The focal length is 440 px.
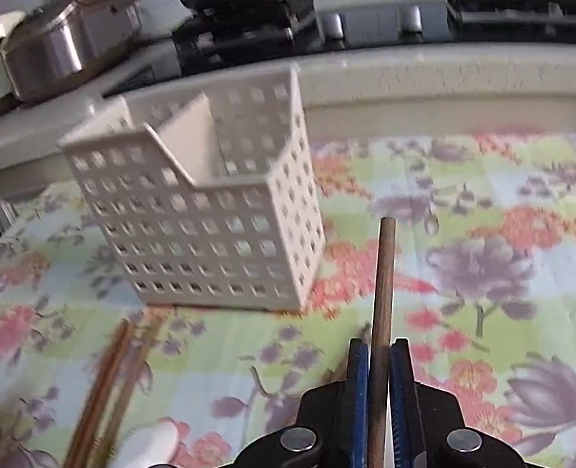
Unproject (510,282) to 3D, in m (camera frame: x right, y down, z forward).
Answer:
(0.154, 0.034, 0.280)

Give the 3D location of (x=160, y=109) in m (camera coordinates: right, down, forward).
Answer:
(-0.100, -0.094, 0.322)

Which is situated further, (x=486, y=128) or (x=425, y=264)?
(x=486, y=128)

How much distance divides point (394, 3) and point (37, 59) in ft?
2.427

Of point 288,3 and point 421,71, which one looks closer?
point 421,71

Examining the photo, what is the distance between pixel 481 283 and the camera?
0.287m

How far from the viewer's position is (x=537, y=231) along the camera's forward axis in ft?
1.035

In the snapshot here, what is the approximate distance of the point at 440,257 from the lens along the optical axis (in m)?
0.317

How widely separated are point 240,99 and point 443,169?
0.227 meters

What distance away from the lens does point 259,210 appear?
0.835ft

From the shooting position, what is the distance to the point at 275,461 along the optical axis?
7.4 centimetres

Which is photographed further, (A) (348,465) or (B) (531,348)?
(B) (531,348)

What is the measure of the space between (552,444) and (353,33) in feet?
1.842

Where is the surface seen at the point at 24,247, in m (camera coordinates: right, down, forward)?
(-0.348, 0.014, 0.504)

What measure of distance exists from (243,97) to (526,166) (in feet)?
0.947

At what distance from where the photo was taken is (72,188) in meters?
0.618

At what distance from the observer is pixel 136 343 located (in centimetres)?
31.6

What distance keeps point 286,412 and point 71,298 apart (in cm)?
25.6

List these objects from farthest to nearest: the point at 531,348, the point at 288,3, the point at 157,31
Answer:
1. the point at 157,31
2. the point at 288,3
3. the point at 531,348

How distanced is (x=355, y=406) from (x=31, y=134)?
683 mm

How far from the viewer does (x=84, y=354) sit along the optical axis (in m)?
0.319

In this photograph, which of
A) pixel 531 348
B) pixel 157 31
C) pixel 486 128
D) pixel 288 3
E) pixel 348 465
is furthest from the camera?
pixel 157 31

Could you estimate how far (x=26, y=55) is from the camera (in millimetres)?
741
